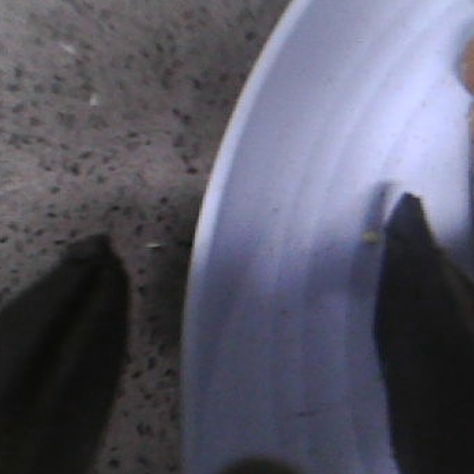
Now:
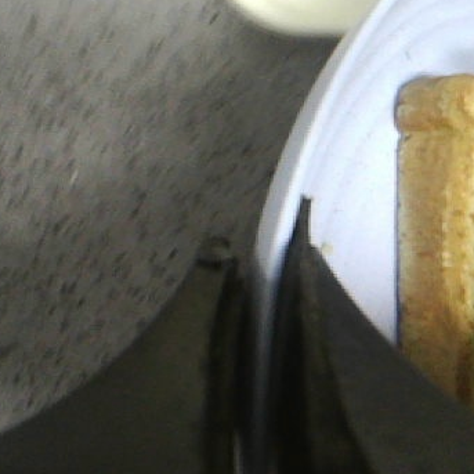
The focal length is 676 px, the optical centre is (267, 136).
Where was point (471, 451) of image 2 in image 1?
on the gripper
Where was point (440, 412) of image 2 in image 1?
on the gripper
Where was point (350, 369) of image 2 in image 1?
on the gripper
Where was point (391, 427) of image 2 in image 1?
on the gripper
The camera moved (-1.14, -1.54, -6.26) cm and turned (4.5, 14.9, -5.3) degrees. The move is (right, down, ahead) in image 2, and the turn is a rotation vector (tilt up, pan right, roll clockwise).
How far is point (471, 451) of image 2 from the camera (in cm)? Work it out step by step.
Same point in image 1: it moves with the camera, so can't triangulate
Depth ≈ 6.3 cm
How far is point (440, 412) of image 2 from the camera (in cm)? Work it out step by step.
Same point in image 1: it moves with the camera, so can't triangulate
Depth ≈ 7.1 cm
